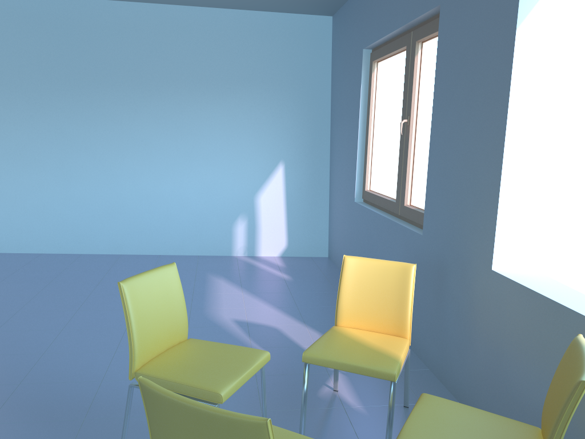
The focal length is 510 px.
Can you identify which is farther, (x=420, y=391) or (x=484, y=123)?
(x=420, y=391)

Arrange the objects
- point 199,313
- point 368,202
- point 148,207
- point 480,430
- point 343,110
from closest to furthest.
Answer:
point 480,430, point 199,313, point 368,202, point 343,110, point 148,207

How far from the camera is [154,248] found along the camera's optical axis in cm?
519

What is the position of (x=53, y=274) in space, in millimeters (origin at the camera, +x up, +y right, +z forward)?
(-476, -2064, 4373)

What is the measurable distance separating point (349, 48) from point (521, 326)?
129 inches

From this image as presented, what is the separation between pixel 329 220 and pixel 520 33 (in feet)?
11.2

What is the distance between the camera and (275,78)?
17.2ft

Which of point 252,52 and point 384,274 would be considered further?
point 252,52

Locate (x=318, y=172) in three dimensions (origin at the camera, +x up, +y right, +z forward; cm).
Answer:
(49, 27, 533)

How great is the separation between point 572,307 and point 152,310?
5.02 feet

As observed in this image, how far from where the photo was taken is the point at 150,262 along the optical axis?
16.1 ft

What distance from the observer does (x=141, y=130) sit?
16.6ft

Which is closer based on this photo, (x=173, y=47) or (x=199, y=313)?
(x=199, y=313)

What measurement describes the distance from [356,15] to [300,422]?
3.48 metres

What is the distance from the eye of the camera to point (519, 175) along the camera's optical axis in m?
2.14

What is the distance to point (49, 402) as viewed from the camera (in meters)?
2.34

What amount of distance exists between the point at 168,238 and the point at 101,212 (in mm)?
703

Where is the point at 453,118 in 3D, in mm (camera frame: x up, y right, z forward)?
(509, 814, 2556)

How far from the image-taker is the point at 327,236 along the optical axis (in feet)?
17.6

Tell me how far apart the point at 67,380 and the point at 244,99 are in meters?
3.40

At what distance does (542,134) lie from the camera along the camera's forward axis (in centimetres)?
212

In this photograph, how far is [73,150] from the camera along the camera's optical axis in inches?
195

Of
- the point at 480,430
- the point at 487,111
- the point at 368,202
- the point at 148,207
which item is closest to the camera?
the point at 480,430
